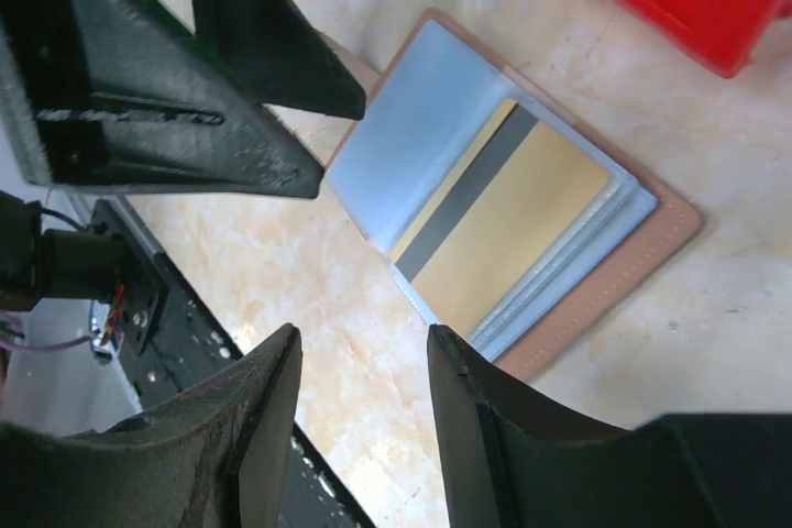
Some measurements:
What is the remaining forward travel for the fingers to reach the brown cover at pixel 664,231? 3.0cm
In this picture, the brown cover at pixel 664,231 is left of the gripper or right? Right
